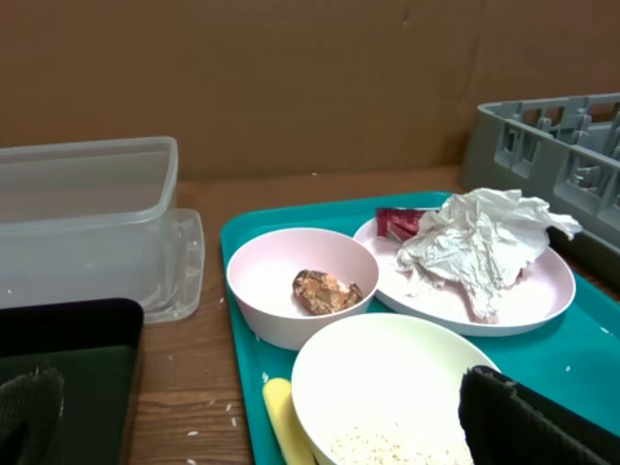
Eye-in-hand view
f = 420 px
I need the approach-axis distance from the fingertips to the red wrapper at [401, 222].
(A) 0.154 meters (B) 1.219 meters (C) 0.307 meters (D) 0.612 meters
(C)
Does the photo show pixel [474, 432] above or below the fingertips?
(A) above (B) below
(B)
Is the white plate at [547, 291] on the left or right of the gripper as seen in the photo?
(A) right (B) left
(A)
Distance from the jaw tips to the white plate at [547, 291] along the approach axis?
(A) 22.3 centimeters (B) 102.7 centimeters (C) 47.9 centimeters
(A)
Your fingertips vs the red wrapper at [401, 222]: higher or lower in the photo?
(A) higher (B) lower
(B)
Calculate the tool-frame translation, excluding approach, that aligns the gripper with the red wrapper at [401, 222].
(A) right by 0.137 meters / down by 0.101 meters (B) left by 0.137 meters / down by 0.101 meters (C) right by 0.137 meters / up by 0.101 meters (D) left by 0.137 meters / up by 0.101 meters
(A)
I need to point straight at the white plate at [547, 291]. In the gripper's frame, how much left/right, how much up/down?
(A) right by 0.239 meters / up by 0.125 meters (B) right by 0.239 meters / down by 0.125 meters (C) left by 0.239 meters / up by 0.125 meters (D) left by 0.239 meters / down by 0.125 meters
(B)
